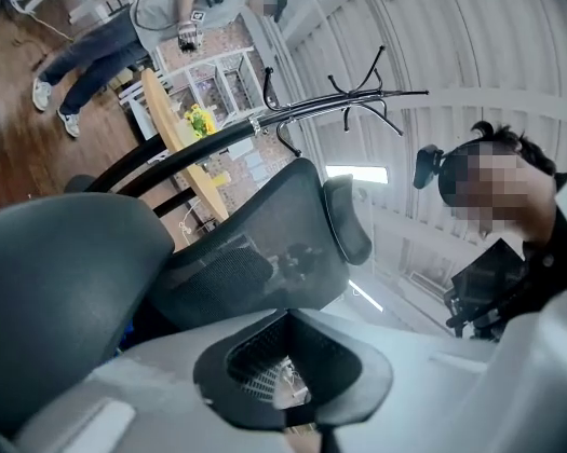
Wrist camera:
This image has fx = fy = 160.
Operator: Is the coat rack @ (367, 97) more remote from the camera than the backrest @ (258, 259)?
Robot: yep
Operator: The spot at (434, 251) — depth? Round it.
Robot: 163 cm
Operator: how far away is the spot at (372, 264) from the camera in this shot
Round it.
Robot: 289 cm
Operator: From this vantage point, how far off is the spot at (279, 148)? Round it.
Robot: 268 cm
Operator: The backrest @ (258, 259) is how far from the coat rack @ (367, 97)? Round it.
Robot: 65 cm
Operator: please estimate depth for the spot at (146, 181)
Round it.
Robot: 32 cm
